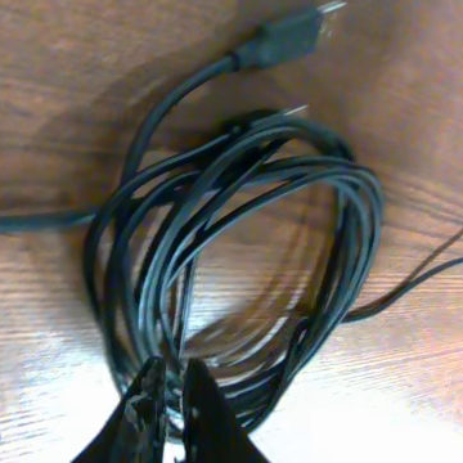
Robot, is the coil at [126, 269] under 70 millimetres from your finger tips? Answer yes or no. yes
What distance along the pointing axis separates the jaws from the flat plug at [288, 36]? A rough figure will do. 83 millimetres
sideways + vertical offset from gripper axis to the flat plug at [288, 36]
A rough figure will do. 35 millimetres right / 70 millimetres up
